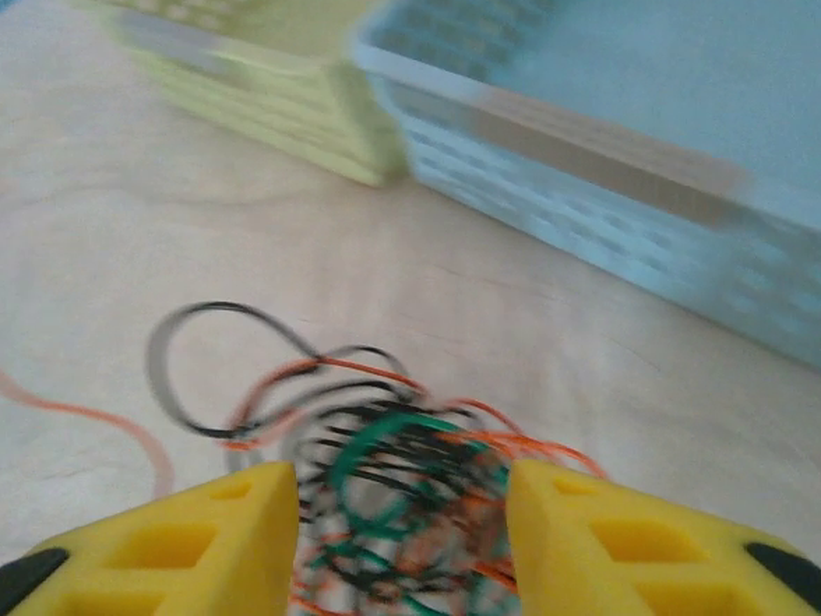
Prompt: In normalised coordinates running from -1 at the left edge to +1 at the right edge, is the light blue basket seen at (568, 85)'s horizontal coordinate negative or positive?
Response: positive

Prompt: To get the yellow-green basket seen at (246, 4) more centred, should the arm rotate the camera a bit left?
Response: yes

